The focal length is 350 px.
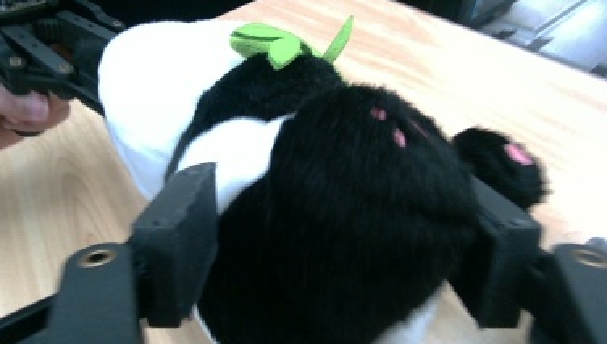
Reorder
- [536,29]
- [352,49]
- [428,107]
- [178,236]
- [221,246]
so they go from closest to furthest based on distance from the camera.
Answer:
[178,236], [221,246], [428,107], [352,49], [536,29]

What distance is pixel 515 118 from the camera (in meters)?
0.330

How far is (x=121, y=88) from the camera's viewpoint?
15.3 cm

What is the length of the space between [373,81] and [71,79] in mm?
288

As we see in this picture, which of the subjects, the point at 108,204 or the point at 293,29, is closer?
the point at 108,204

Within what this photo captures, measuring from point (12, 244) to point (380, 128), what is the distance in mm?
347

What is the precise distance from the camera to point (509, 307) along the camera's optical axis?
0.076m

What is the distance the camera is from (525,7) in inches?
65.83

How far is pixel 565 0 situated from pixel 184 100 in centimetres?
214.4

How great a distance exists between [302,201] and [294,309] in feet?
0.106

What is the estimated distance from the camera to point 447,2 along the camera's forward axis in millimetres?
1330

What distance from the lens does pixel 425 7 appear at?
136.4 cm

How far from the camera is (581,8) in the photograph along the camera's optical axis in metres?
1.617

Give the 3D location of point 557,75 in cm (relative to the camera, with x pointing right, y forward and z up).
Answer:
(26.0, 36.5, 9.9)

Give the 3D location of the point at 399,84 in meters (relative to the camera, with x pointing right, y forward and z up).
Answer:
(0.103, 0.379, 0.094)

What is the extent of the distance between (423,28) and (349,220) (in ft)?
1.425

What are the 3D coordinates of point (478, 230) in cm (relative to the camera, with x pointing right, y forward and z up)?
(3.7, 7.6, -1.2)

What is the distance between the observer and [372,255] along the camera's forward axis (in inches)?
3.38

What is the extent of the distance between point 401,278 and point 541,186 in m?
0.098

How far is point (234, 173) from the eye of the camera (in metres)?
0.086

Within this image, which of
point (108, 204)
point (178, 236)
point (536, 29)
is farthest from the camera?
point (536, 29)

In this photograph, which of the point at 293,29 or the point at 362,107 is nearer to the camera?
the point at 362,107

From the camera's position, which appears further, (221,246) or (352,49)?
(352,49)
